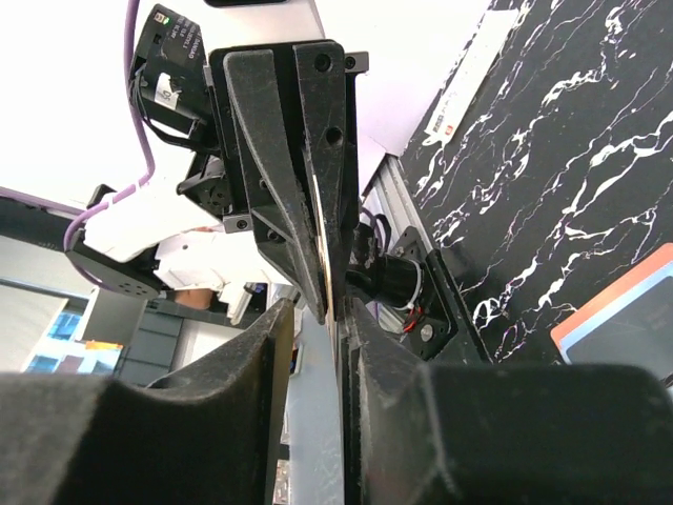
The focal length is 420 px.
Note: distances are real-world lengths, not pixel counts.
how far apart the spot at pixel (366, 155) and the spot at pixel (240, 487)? 0.708 m
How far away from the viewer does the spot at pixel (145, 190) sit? 0.384 m
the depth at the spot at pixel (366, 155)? 0.740 m
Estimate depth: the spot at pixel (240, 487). 0.071 m
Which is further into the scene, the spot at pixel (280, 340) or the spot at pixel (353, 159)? The spot at pixel (353, 159)
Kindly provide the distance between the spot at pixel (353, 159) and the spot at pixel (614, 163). 0.229 m
